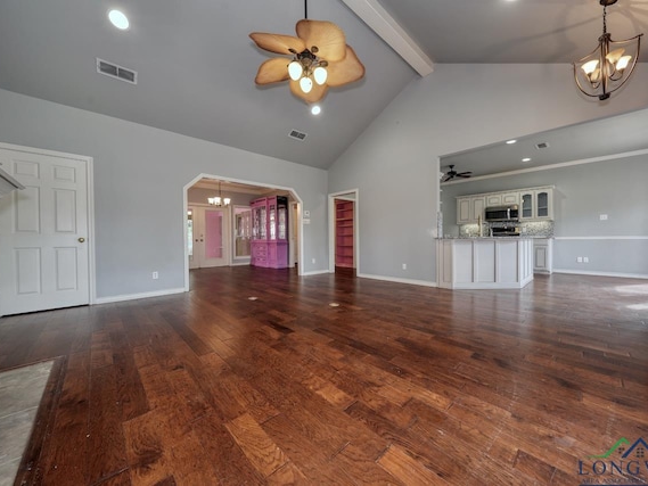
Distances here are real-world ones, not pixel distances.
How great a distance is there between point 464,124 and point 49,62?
579 cm

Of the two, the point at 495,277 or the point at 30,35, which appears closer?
the point at 30,35

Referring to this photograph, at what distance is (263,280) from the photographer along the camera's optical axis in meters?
5.79

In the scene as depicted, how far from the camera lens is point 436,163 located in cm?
463

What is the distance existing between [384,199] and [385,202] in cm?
6

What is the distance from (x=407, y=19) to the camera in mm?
3455

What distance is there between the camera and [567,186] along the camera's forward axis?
6211 millimetres

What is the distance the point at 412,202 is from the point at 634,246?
5.38m

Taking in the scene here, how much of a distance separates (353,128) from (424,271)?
11.5ft

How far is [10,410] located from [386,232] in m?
5.20

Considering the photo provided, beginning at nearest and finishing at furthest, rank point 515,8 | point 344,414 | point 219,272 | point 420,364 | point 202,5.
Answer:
point 344,414
point 420,364
point 515,8
point 202,5
point 219,272

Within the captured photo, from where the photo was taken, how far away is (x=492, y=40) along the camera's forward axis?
330cm

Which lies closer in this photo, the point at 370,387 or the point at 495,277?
the point at 370,387

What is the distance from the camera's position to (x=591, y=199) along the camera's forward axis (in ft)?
19.4

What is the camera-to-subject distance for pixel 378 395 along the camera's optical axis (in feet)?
4.82

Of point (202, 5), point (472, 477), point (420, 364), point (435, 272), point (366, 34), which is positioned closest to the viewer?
point (472, 477)

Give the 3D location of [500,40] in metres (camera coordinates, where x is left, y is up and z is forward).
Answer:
(-2.35, 2.69, 3.25)

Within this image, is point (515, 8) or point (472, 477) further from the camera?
point (515, 8)

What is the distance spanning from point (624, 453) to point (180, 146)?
5885 millimetres

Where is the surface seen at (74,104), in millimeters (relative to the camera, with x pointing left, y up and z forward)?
(3448, 1934, 3773)

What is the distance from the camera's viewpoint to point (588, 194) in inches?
234

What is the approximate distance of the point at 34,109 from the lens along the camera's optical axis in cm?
358

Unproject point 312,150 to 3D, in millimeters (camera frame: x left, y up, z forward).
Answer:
(238, 2178, 6057)
